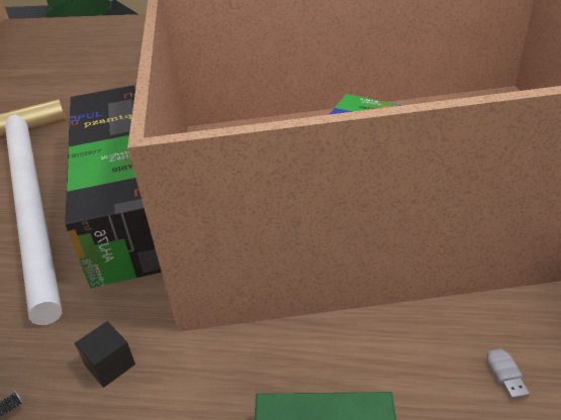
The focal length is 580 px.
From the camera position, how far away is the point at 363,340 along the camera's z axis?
0.430m

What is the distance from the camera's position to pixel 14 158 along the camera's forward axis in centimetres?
59.9

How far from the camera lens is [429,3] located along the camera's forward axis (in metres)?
0.609

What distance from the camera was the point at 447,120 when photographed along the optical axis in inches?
13.86

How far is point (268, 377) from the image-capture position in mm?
411

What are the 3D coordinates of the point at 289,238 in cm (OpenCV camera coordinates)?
(0.6, 2.0, 39.8)

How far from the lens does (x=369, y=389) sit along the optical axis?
399mm

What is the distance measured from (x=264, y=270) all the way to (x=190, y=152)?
0.112m

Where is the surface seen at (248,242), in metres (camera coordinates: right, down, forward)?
(-0.022, 0.022, 0.395)

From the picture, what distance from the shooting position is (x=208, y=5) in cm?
58.0

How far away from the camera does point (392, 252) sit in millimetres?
419

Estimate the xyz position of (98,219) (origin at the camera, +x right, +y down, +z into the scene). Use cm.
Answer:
(-14.0, 0.7, 44.3)

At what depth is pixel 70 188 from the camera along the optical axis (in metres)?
0.471
